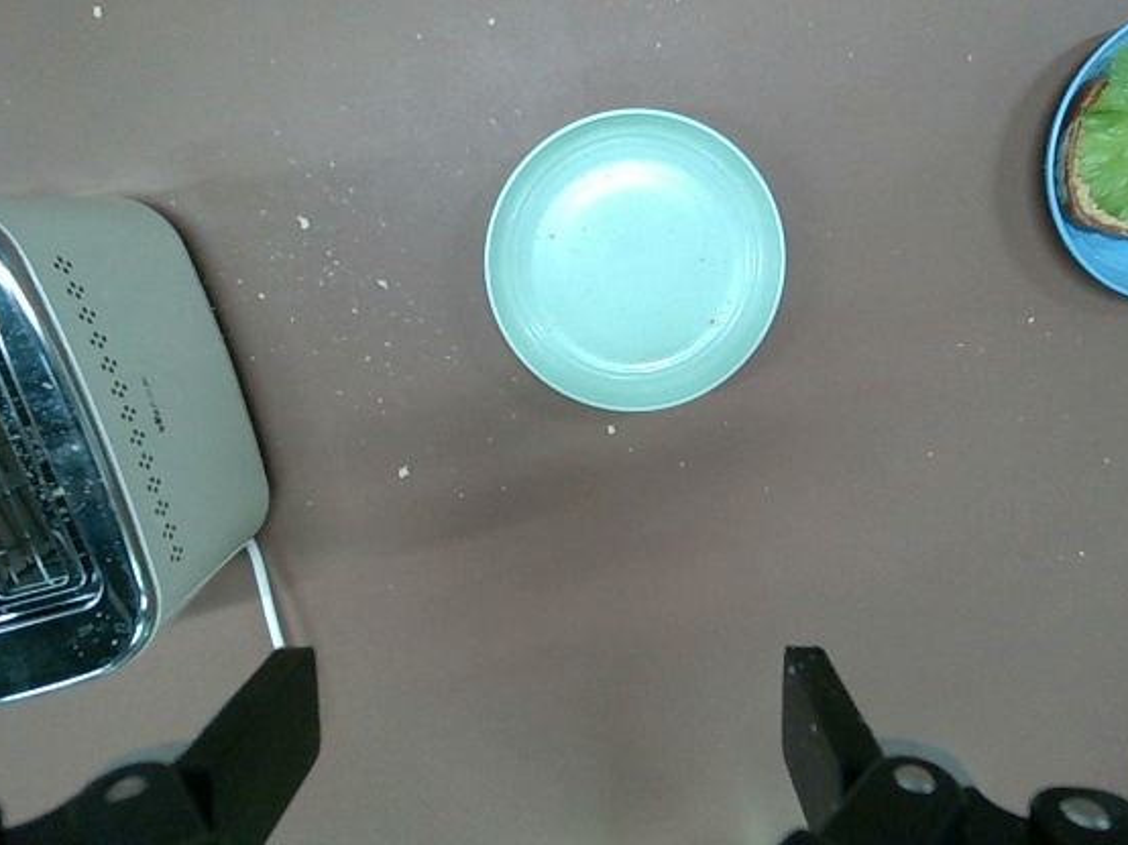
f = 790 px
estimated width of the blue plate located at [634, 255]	198mm
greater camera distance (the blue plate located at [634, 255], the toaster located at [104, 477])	The blue plate
